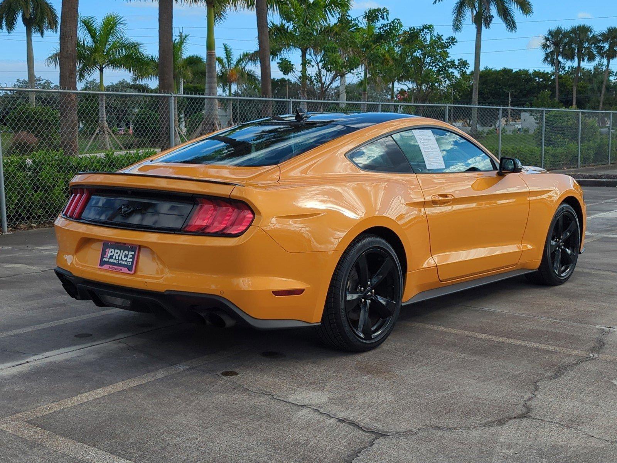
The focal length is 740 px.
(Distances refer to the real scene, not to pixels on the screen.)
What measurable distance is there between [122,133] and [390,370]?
26.4 feet

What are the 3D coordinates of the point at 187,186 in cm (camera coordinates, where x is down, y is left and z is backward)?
(-25, 67, -411)

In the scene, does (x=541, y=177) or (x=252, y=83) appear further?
(x=252, y=83)

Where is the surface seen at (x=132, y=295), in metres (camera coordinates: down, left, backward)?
(0.37, 1.00, -4.21)

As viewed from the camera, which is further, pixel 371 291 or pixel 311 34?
pixel 311 34

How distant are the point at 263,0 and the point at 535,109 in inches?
357

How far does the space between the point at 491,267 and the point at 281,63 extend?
89.6 feet

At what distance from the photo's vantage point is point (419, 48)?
1344 inches

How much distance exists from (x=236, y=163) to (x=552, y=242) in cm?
324

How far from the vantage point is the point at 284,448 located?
3.23 meters

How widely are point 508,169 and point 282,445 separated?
342 cm

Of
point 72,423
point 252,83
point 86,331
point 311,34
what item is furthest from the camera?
point 252,83

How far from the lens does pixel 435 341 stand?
4926mm

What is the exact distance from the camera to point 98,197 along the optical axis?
4543 mm

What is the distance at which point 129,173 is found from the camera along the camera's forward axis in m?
4.52

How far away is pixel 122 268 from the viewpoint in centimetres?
428

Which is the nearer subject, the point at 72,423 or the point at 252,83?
the point at 72,423

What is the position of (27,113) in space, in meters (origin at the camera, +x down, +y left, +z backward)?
(-1.58, 3.77, -9.91)

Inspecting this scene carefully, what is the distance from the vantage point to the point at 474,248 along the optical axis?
5543mm

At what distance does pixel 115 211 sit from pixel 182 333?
112cm

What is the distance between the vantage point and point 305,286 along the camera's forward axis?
4215 mm

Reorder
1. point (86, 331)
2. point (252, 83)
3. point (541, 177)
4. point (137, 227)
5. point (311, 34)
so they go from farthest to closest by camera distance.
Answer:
point (252, 83)
point (311, 34)
point (541, 177)
point (86, 331)
point (137, 227)

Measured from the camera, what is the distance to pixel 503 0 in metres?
47.9
